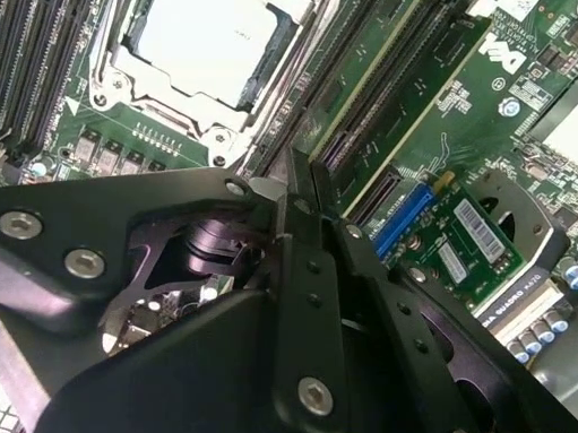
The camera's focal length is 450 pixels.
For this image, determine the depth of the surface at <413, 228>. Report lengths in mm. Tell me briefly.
The distance from the camera to the surface at <413, 228> is 200 millimetres.
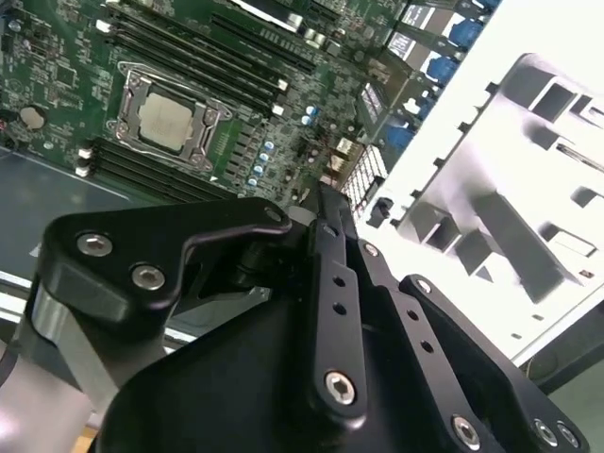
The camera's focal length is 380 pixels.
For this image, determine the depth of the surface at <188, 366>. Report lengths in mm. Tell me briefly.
The distance from the camera to the surface at <188, 366> is 64 millimetres.
